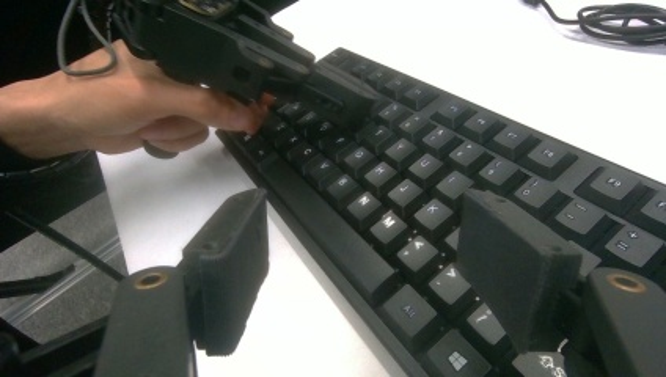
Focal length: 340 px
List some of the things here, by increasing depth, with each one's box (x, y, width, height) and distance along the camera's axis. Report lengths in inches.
1. black computer keyboard: [218, 49, 448, 326], 6.7 in
2. coiled black cable: [529, 0, 137, 46], 9.0 in

